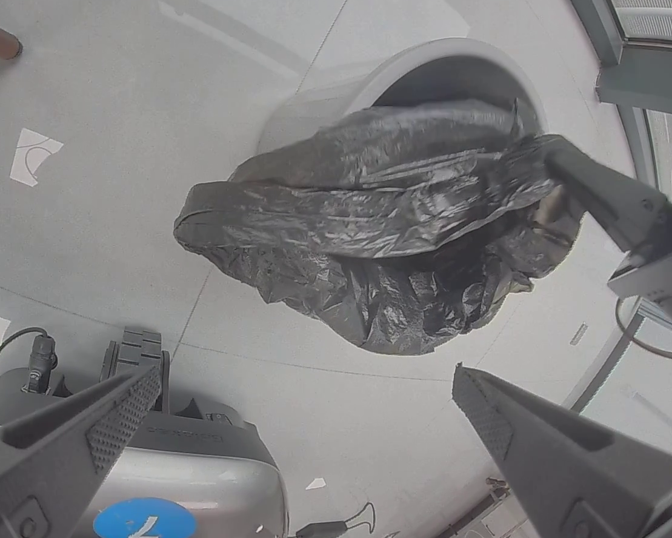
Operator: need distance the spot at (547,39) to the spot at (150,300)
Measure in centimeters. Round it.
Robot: 84 centimeters
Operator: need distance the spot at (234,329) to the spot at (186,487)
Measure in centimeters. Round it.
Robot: 24 centimeters
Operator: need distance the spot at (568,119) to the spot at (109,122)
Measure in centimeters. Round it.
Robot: 88 centimeters
